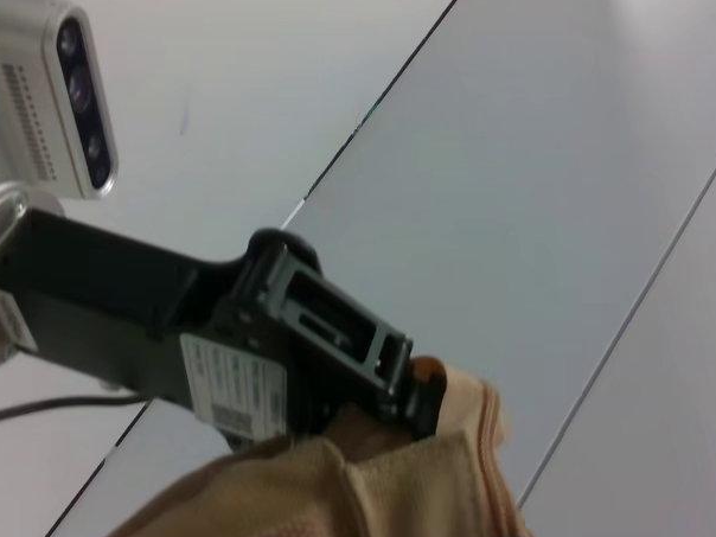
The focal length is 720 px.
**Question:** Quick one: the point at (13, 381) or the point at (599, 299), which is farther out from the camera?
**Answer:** point at (13, 381)

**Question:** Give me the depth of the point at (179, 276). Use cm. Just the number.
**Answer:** 20.8

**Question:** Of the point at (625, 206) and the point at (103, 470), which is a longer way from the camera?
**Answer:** point at (103, 470)

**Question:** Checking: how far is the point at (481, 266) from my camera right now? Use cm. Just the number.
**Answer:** 63.3

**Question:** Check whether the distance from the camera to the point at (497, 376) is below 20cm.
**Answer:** no

